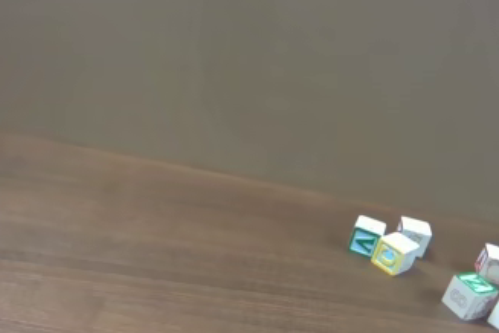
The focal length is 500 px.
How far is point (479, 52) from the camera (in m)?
0.550
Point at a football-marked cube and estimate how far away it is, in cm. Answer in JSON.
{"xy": [370, 226], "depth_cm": 50.5}
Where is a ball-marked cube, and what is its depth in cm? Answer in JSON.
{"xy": [394, 255], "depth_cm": 48.6}
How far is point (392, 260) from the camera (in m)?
0.489
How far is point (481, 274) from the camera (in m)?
0.514
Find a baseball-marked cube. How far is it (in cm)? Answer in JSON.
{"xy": [472, 292], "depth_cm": 43.8}
